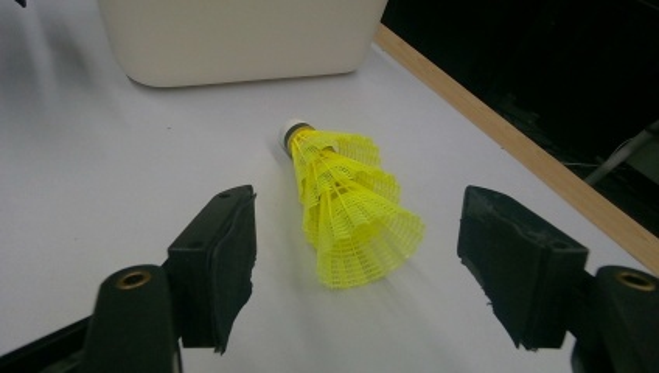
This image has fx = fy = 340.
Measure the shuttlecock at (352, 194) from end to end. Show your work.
True size ≈ 10.0 cm
Edges: (332, 131), (379, 277)
Size in the image = √((379 − 332)² + (277 − 131)²) = 153 px
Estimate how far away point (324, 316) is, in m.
0.190
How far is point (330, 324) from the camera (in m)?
0.189
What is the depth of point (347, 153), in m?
0.218
